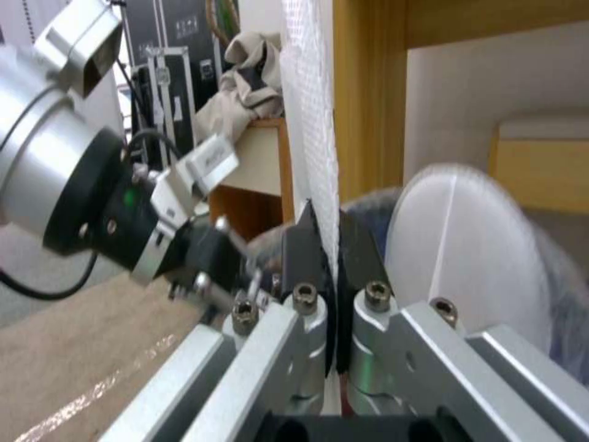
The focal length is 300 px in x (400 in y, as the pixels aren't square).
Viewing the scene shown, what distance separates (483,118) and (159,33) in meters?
2.628

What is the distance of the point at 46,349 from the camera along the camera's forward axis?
89.2 cm

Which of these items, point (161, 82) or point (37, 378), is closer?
point (37, 378)

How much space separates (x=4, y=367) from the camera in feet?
2.787

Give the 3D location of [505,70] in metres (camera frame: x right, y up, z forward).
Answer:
(0.576, 0.315, 0.814)

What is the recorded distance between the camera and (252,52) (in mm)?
886

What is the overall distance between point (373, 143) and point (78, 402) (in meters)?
0.875

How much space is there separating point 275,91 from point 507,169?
584mm

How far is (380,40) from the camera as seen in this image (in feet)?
2.453

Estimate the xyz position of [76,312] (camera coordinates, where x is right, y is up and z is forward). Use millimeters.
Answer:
(-767, -233, 1035)

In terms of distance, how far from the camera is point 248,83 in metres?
0.849

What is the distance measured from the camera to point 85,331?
3.092ft

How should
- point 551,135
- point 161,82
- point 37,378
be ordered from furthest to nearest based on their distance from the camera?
point 161,82
point 37,378
point 551,135

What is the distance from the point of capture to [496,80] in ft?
2.728

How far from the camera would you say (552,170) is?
631 mm

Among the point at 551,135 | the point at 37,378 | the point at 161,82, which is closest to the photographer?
the point at 551,135

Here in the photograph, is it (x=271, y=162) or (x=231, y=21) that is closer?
(x=271, y=162)

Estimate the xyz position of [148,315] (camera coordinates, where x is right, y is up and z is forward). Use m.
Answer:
(-0.475, -0.224, 0.958)

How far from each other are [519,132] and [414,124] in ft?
1.178

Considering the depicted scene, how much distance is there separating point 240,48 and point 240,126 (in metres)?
0.195

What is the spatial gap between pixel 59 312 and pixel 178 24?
1989 mm

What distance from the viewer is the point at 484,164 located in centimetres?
89.9

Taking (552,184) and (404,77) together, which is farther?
(404,77)
